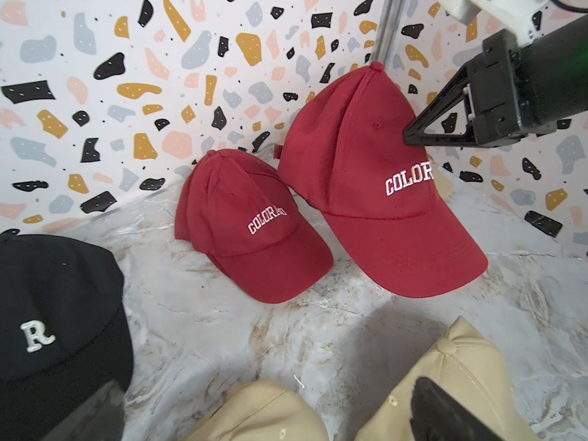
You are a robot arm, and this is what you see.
If you walked around to the far side and faced the camera, would the black cap at [33, 305] be on your left or right relative to the red cap at [363, 178]? Answer: right
If the wrist camera were rolled a half turn about its viewing axis before the shot, which side of the red cap at [363, 178] would the corner tan cap at [464, 363] appear on, left or right? Answer: left
As the camera sees it, on which side, right or left, is the corner tan cap at [464, 363] free to be touched without a sideways swipe also catching the black cap at [33, 305]? Answer: right
Treating the image as a 2D array with row 0 at the bottom, is the red cap at [363, 178] in a lower-numbered row than the black cap at [33, 305]? Answer: no
